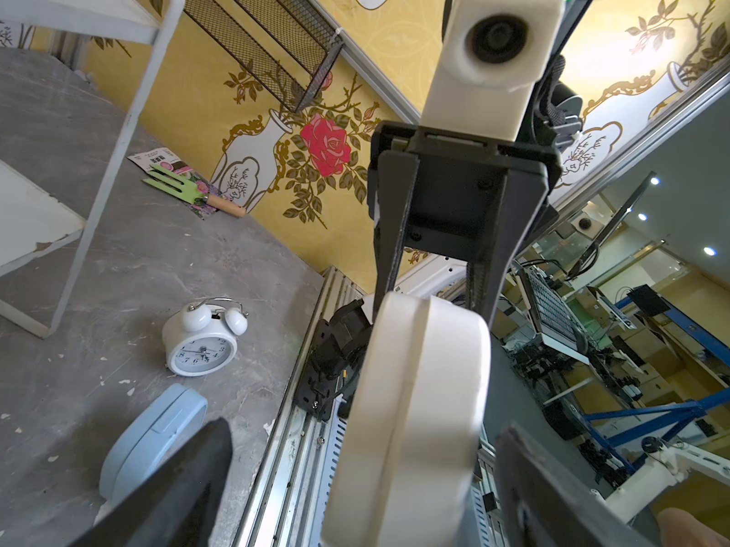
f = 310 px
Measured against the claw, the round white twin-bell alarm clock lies left.
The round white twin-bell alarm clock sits 36.4 centimeters from the camera.
